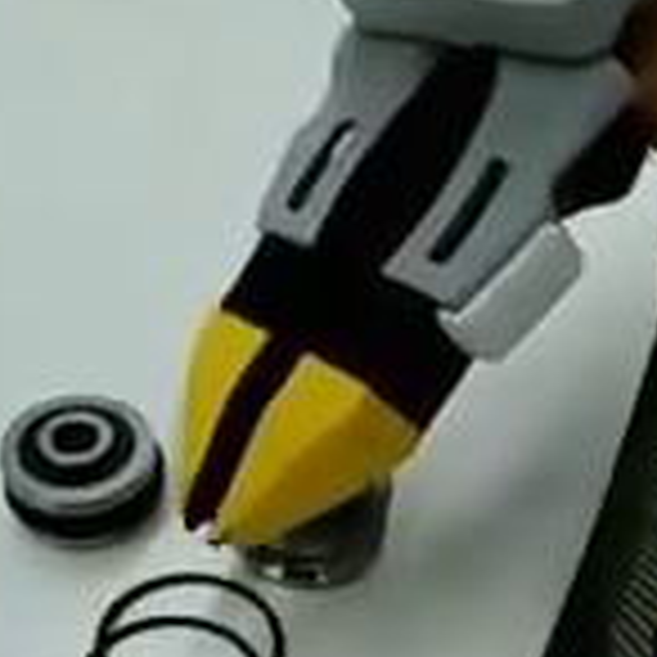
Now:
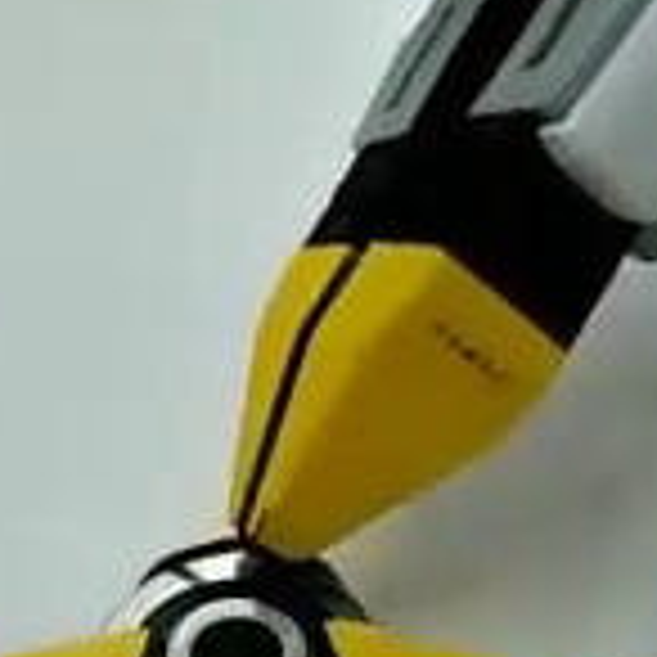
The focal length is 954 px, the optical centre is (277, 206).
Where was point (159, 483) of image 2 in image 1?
[139, 317]
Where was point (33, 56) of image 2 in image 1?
[139, 54]
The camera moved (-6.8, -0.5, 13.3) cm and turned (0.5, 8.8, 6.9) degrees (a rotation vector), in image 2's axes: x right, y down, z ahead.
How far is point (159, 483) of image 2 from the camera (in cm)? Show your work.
Same point in image 1: (139, 317)
Lens distortion: too large to triangulate
Depth ~ 17.9 cm
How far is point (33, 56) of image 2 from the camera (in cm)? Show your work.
Same point in image 1: (139, 54)
Lens distortion: too large to triangulate
Depth ~ 38.1 cm
